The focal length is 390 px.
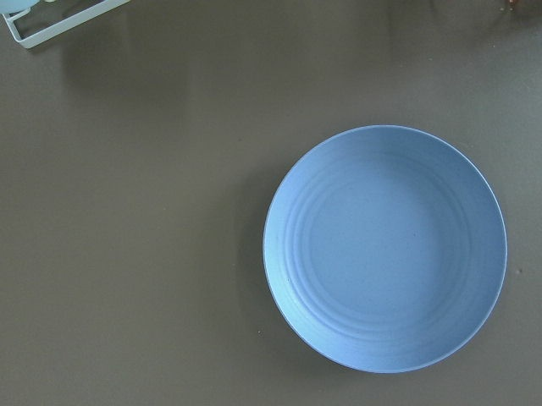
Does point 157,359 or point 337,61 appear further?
point 337,61

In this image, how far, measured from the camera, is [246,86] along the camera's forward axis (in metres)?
0.39

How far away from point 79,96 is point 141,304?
21.2cm

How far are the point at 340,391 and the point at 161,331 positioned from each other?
0.18 m

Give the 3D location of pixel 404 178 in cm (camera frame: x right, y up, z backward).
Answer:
(13.1, 2.7, -38.9)

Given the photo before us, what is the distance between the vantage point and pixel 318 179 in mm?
378

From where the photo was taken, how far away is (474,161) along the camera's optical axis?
0.40 m

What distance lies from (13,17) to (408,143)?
1.311ft

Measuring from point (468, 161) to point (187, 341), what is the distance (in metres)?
0.31

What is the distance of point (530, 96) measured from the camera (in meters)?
0.40

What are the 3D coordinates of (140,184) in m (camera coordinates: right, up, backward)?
(-0.127, 0.020, -0.381)

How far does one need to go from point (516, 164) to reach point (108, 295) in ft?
1.39

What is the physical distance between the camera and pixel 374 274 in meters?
0.39

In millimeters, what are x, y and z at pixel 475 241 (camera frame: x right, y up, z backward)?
(197, -35, -381)

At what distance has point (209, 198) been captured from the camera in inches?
15.11

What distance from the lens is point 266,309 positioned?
1.250ft

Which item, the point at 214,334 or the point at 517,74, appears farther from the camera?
the point at 517,74

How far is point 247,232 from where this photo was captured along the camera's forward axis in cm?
38.5

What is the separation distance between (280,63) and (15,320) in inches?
13.98

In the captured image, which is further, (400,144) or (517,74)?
(517,74)

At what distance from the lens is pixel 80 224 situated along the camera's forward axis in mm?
377
